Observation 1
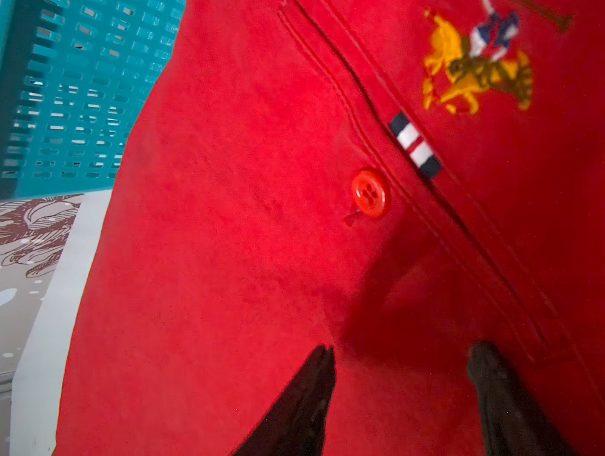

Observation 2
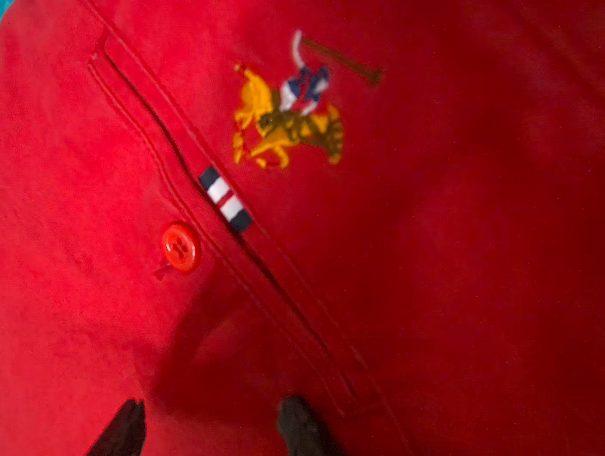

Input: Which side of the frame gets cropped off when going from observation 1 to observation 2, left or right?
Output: Left
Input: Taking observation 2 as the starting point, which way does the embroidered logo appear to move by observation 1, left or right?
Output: Right
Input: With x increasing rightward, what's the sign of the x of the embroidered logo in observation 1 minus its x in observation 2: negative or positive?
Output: Positive
